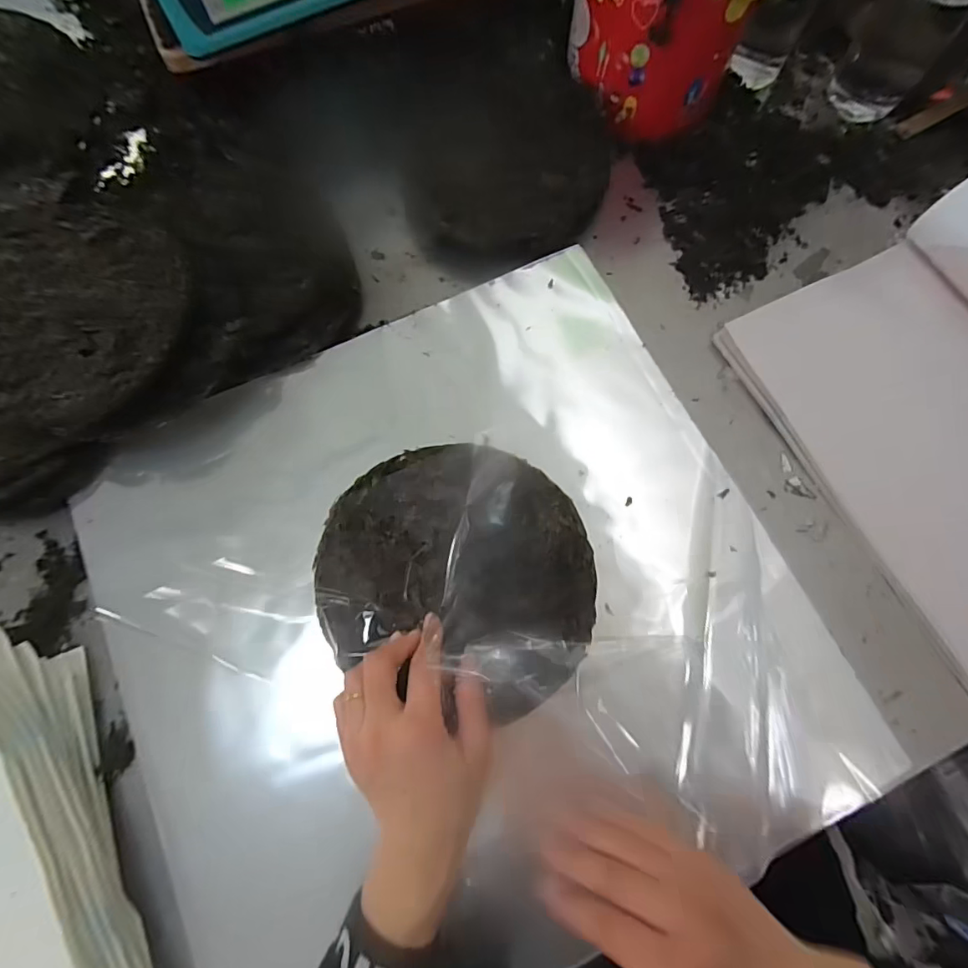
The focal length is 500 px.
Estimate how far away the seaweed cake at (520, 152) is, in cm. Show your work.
Endpoints: (403, 164), (611, 164)
Physical size ≈ 20.1 cm
Size in pixels = 611 - 403 = 208 px
Depth = focal length · physical size / size in pixels = 500 · 20.1 / 208 = 48.3 cm
